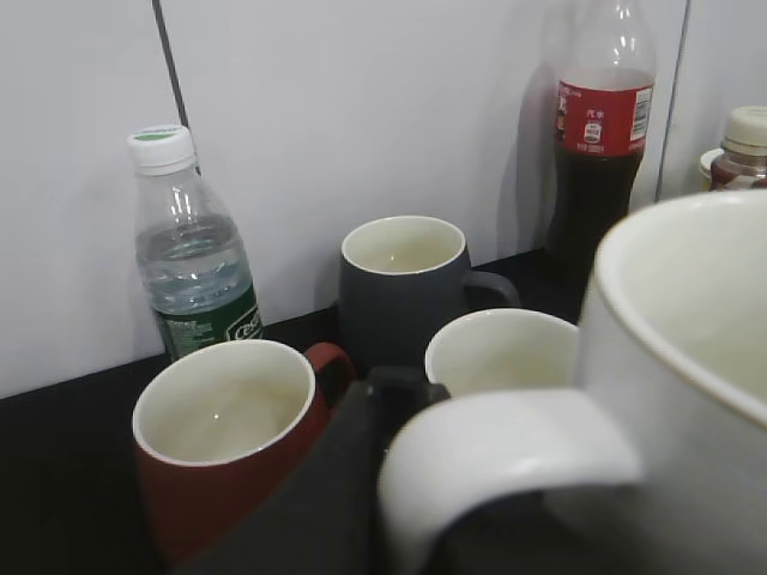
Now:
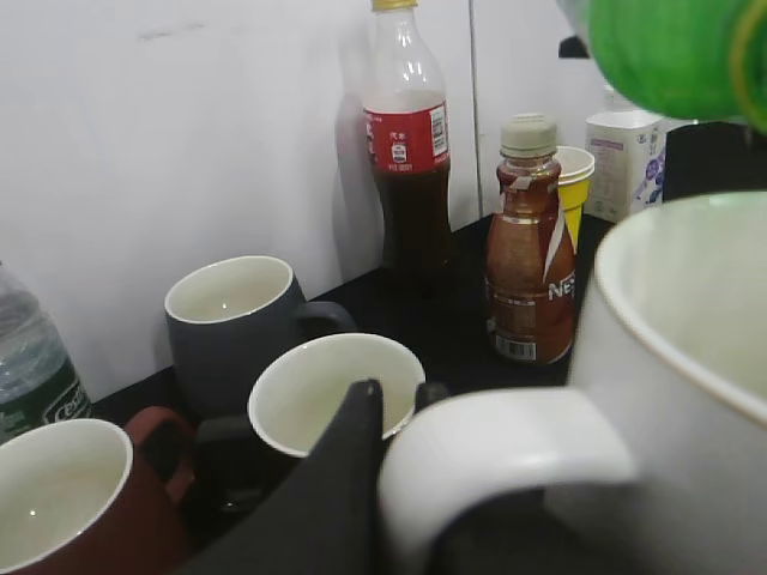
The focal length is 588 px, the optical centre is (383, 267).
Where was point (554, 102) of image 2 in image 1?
[762, 100]
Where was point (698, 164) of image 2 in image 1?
out of view
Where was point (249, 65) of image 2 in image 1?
[453, 24]
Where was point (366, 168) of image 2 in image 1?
[546, 144]
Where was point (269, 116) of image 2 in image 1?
[461, 79]
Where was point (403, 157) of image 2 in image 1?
[596, 138]
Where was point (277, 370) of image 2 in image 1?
[452, 332]
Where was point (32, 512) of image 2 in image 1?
[216, 415]
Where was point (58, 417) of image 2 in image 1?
[237, 334]
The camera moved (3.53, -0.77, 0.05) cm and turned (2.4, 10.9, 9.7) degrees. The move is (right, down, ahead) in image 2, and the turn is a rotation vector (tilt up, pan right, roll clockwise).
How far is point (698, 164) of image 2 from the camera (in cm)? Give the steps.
Same point in image 1: out of view, so can't triangulate
Estimated depth ≈ 62.6 cm
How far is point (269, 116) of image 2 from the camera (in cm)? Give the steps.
Same point in image 1: (461, 79)
Lens distortion: small
With the camera's turn undone = (461, 79) rotated by (-2.4, -10.9, -9.7) degrees = (319, 105)
Disparity in x = 319 − 269 = 50 px
Pixels from centre = 319 − 383 = -64 px
Depth = (focal length × move right − pixels from centre × move ahead) ÷ disparity = (588 × 3.53 − (-64) × 0.05) ÷ 50 = (2075.64 − (-3.2)) ÷ 50 = 2078.84 ÷ 50 = 41.6 cm
